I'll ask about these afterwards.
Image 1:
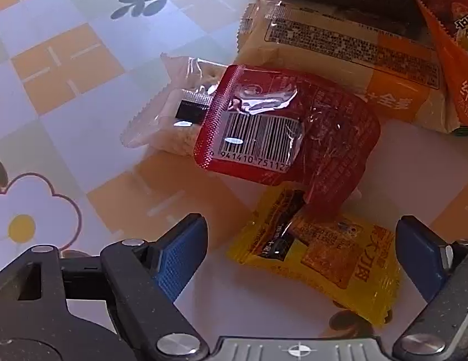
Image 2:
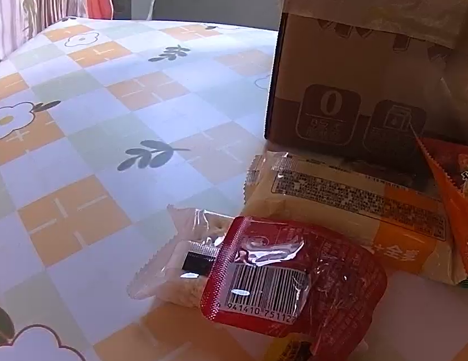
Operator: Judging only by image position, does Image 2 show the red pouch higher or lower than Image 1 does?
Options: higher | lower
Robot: lower
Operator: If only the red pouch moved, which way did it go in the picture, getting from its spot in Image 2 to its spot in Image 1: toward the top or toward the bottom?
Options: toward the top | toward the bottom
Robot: toward the top
